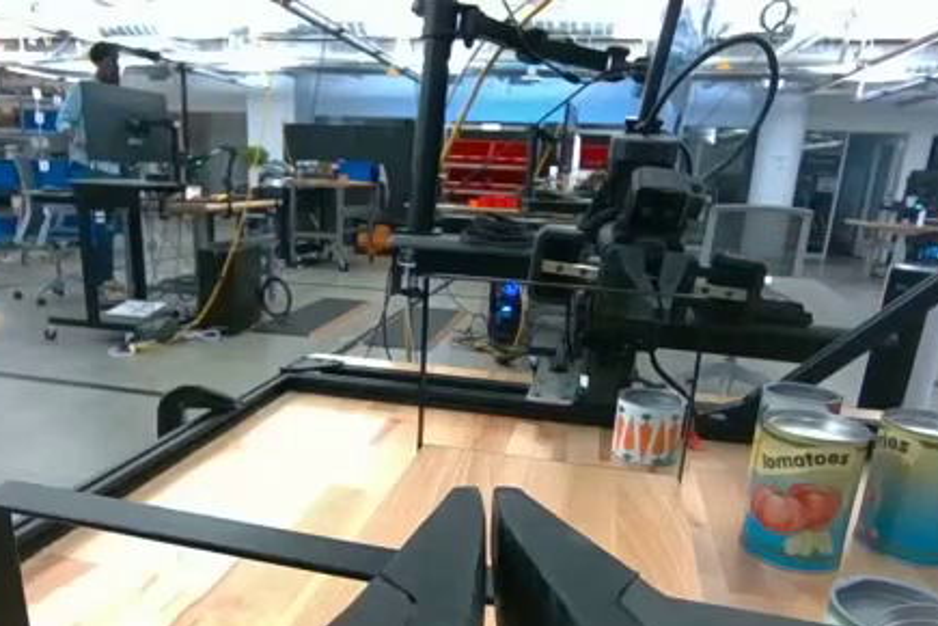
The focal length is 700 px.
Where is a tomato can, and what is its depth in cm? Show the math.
Position in the image: (650, 409)
Endpoints: (614, 422), (683, 430)
Size in pixels = sqrt((683 - 614)^2 + (430 - 422)^2) = 69 px
Physical size ≈ 6.3 cm
Depth = focal length * physical size / size in pixels = 700 * 6.3 / 69 = 63.9 cm
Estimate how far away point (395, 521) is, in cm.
49.8
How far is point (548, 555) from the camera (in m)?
0.08
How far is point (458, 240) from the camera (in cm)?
119.3
